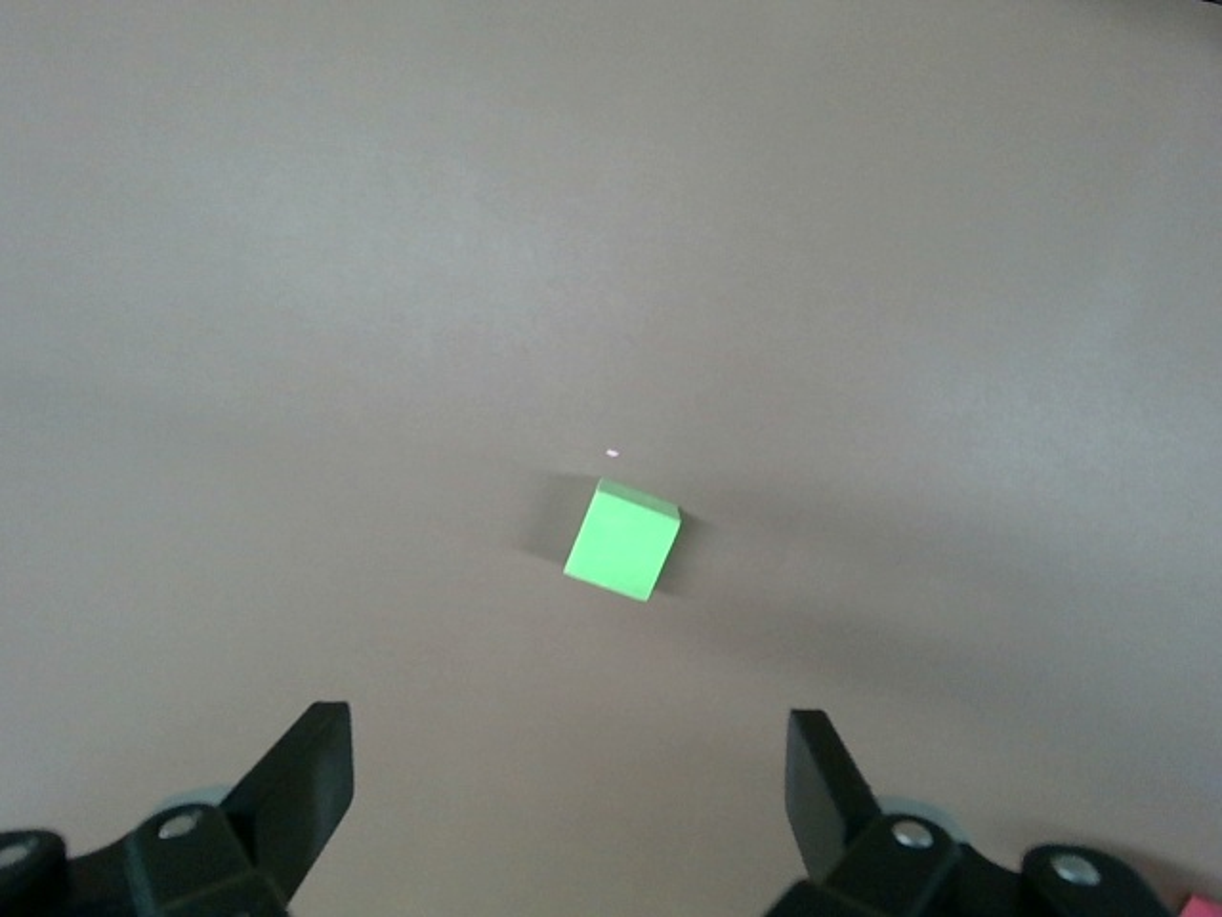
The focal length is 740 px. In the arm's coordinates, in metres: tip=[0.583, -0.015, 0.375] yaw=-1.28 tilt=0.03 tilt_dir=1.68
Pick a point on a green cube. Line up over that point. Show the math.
Green cube: at (631, 526)
Spot straight below the gripper: (618, 519)
Error right in the image ≈ 0.009 m
Error up in the image ≈ -0.005 m
Image right, in the arm's axes = (cos(yaw), sin(yaw)) = (cos(-1.28), sin(-1.28)) = (0.287, -0.958)
Image up, in the arm's axes = (-sin(yaw), cos(yaw)) = (0.958, 0.287)
Move = error right * image right + error up * image up = 0.009 * (0.287, -0.958) + (-0.005) * (0.958, 0.287) = (-0.002, -0.010) m
Goal = tip + move = (0.583, -0.015) + (-0.002, -0.010) = (0.581, -0.025) m
Length of the move = sqrt((-0.002)^2 + (-0.010)^2) = 0.010 m
Lined up before the move (within 0.02 m)? 0.010 < 0.02, so yes
